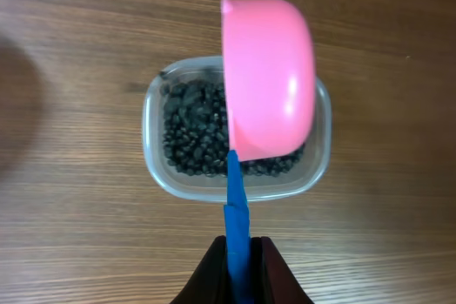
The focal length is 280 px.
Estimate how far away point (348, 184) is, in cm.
34.5
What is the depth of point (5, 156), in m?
0.266
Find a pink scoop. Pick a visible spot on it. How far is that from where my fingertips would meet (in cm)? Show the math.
Where the fingertips would meet: at (243, 250), depth ≈ 9.5 cm
Pink scoop: at (267, 46), depth ≈ 12.9 cm
Ahead = object depth - fingertip depth = 12.9 - 9.5 = 3.4 cm
Right of the fingertips ≈ 1.1 cm
Down from the fingertips ≈ -8.1 cm
Distance = sqrt(ahead^2 + right^2 + down^2) = sqrt(3.4^2 + 1.1^2 + (-8.1)^2) = 8.9 cm
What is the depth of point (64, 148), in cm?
27.6
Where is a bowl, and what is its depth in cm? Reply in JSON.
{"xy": [199, 187], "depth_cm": 24.2}
